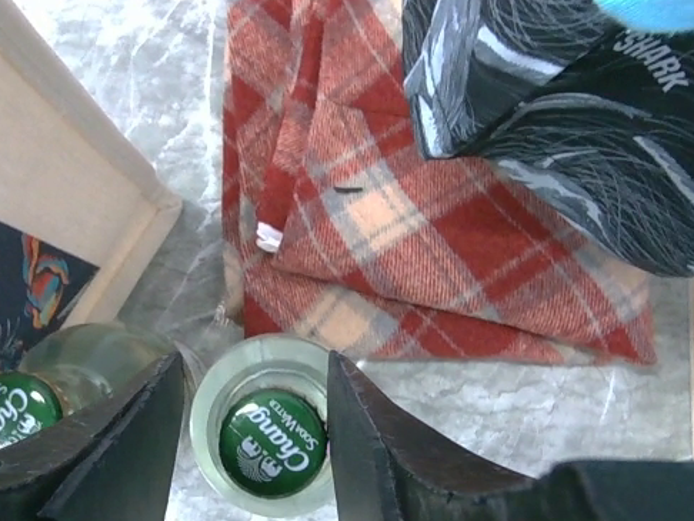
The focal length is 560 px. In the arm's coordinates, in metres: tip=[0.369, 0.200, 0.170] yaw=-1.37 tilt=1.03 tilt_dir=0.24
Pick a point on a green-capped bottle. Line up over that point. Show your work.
Green-capped bottle: pixel (84, 361)
Where the gripper would land: (284, 376)
Offset right in the picture ≈ -0.055 m
Offset up in the picture ≈ 0.002 m
Picture right, in the arm's axes = (cos(yaw), sin(yaw)) = (cos(-1.37), sin(-1.37)) = (0.199, -0.980)
Picture up, in the arm's axes = (-sin(yaw), cos(yaw)) = (0.980, 0.199)
Move = offset right × picture right + offset up × picture up = -0.055 × (0.199, -0.980) + 0.002 × (0.980, 0.199) = (-0.009, 0.054) m
New position = tip + move = (0.369, 0.200) + (-0.009, 0.054) = (0.360, 0.254) m
Length of the move = √((-0.009)² + 0.054²) = 0.055 m
Lined up already (within 0.02 m)? 0.055 ≥ 0.02, so no
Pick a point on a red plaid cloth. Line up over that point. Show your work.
Red plaid cloth: pixel (409, 257)
Where the gripper would land: (284, 376)
Offset right in the picture ≈ 0.064 m
Offset up in the picture ≈ 0.056 m
Picture right, in the arm's axes = (cos(yaw), sin(yaw)) = (cos(-1.37), sin(-1.37)) = (0.199, -0.980)
Picture up, in the arm's axes = (-sin(yaw), cos(yaw)) = (0.980, 0.199)
Move = offset right × picture right + offset up × picture up = 0.064 × (0.199, -0.980) + 0.056 × (0.980, 0.199) = (0.068, -0.052) m
New position = tip + move = (0.369, 0.200) + (0.068, -0.052) = (0.437, 0.148) m
Length of the move = √(0.068² + (-0.052)²) = 0.086 m
Lined up already (within 0.02 m)? 0.086 ≥ 0.02, so no
